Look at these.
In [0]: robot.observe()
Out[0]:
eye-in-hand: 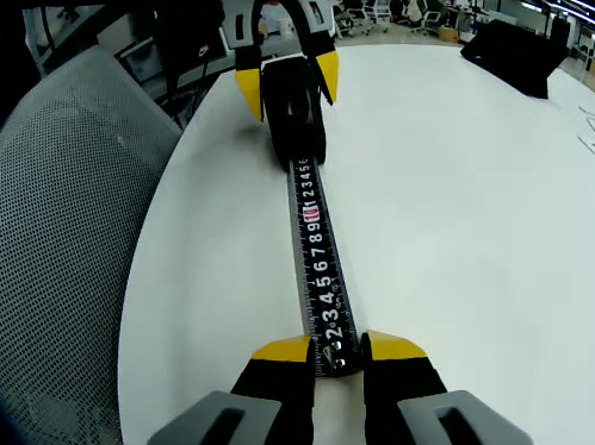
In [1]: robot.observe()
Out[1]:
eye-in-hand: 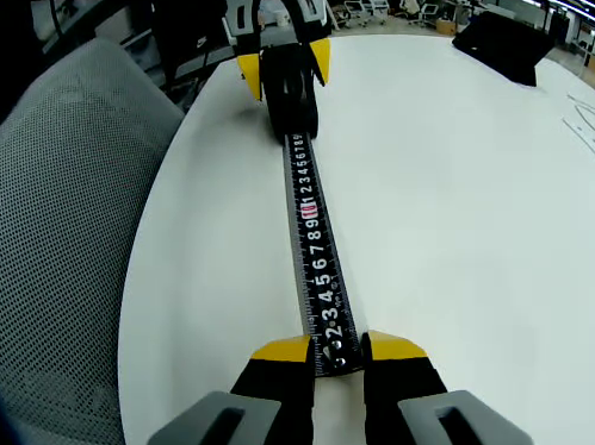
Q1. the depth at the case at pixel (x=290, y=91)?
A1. 19.4cm

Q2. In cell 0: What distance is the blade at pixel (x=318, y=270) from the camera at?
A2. 14.2cm

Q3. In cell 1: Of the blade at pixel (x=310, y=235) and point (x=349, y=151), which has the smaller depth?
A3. the blade at pixel (x=310, y=235)

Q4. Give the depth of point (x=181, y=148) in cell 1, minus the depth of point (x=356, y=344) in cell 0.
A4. 16.6cm

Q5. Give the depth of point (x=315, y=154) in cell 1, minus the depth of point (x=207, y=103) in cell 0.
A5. -16.1cm

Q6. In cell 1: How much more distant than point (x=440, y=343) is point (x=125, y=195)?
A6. 12.5cm

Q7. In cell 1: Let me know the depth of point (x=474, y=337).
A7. 10.7cm

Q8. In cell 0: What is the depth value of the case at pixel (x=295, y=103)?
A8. 17.6cm

